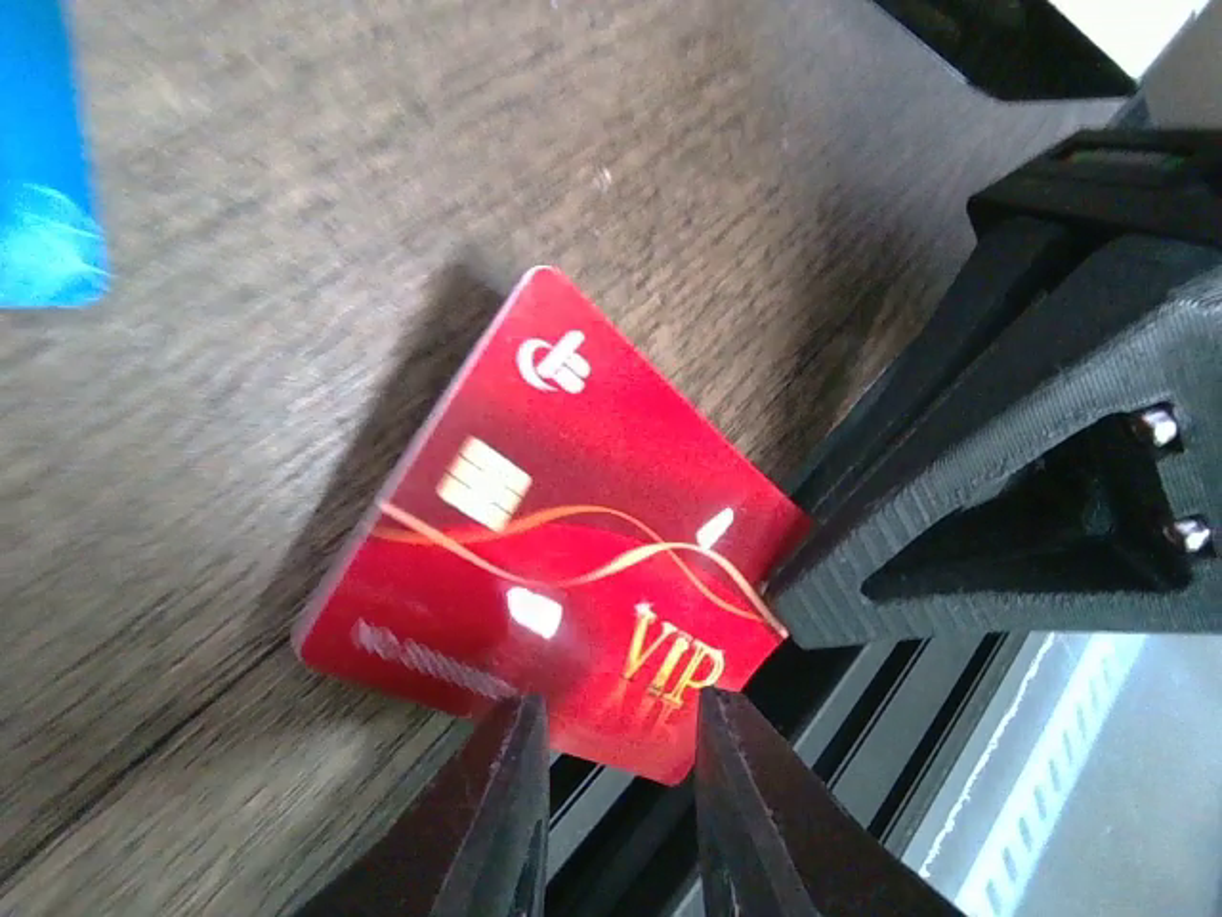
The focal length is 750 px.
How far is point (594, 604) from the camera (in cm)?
10.8
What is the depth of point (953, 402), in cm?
11.5
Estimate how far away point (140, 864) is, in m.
0.079
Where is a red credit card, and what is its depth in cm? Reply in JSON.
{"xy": [566, 543], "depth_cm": 10.2}
